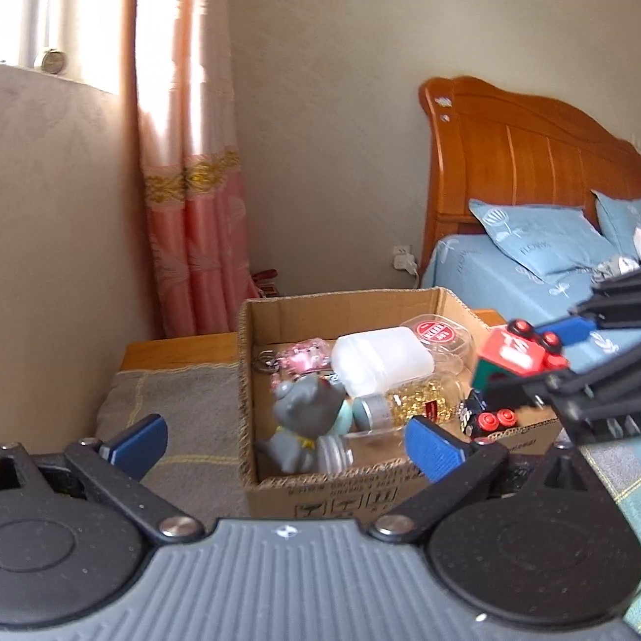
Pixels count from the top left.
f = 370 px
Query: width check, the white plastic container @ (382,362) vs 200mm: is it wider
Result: nope
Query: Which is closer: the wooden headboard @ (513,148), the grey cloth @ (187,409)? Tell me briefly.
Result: the grey cloth
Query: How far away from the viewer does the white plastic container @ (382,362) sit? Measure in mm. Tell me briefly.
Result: Roughly 318mm from the viewpoint.
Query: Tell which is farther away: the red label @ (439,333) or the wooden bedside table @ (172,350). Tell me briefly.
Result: The farther one is the wooden bedside table.
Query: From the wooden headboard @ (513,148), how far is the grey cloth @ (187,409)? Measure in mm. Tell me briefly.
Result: Approximately 1489mm.
